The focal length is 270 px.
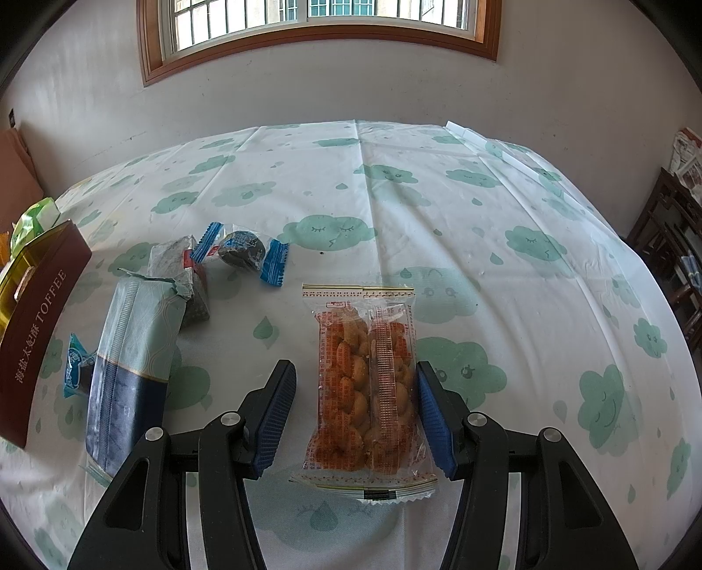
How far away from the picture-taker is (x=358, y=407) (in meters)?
0.099

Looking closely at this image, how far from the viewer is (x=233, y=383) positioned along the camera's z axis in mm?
122

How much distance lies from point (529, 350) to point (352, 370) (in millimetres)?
108

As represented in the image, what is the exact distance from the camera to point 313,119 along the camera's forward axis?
922mm

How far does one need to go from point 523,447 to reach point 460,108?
1193 millimetres

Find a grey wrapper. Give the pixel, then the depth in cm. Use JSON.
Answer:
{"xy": [180, 272], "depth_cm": 13.4}

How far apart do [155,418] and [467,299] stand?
7.19 inches

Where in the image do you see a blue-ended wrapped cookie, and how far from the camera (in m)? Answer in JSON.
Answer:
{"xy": [241, 252], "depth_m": 0.155}

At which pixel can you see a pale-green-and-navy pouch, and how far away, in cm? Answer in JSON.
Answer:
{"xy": [127, 360], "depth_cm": 9.1}

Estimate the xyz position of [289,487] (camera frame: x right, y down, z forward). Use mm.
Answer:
(-27, 81, 92)

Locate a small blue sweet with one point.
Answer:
[77, 364]

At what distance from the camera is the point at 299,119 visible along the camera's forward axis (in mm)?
921

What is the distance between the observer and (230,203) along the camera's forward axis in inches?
9.03

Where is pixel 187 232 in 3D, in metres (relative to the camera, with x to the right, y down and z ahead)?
(-0.146, -0.057, 0.203)

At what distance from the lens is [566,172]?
3.111 feet

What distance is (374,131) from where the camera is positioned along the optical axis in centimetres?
37.3

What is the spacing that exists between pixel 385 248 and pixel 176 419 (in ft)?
0.555

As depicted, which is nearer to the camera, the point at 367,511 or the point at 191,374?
the point at 367,511

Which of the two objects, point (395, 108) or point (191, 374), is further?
point (395, 108)

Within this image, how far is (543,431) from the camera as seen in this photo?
0.062 metres

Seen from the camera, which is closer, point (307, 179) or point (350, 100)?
point (307, 179)
